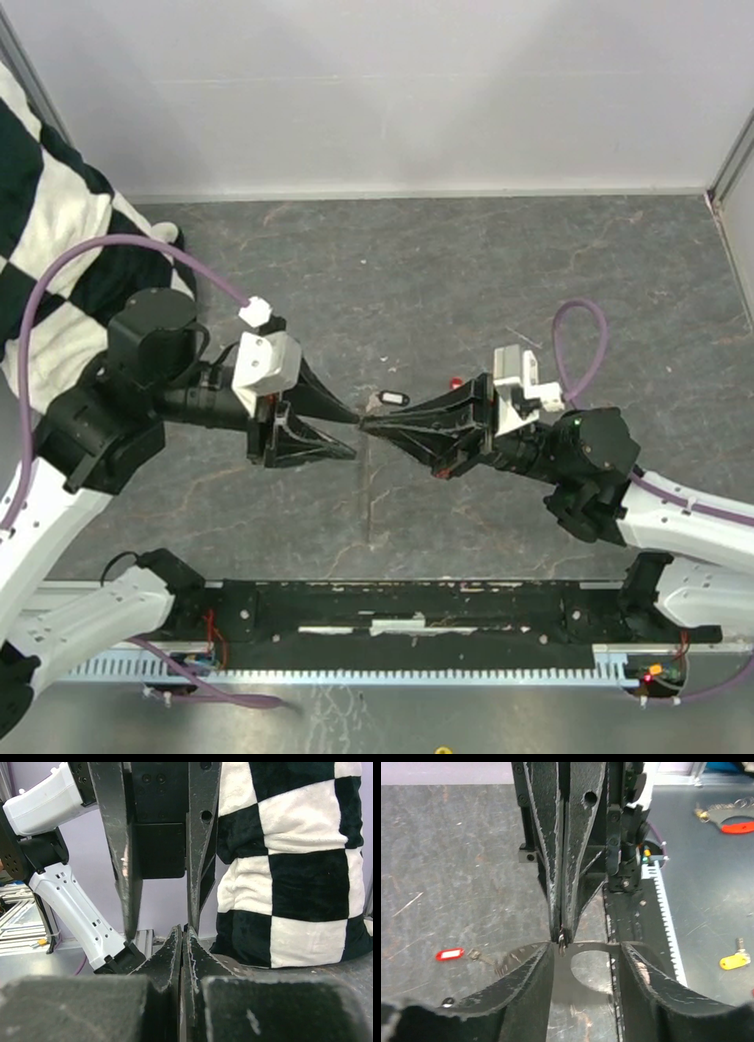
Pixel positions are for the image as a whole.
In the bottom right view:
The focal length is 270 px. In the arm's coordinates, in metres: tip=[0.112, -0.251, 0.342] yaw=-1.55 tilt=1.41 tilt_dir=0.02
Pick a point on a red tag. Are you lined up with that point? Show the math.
Red tag: pixel (450, 953)
Going straight down, the gripper lands at: (588, 1029)
Error right in the picture ≈ -0.245 m
Error up in the picture ≈ 0.126 m
Picture right, in the arm's axes = (cos(yaw), sin(yaw)) = (cos(-1.55), sin(-1.55)) = (0.021, -1.000)
Picture up, in the arm's axes = (-sin(yaw), cos(yaw)) = (1.000, 0.021)
Move = error right · picture right + error up · picture up = -0.245 · (0.021, -1.000) + 0.126 · (1.000, 0.021) = (0.121, 0.248) m
Goal = tip + move = (0.112, -0.251) + (0.121, 0.248) = (0.233, -0.003) m
Distance to move = √(0.121² + 0.248²) = 0.276 m
Lined up (within 0.02 m)? 0.276 ≥ 0.02, so no
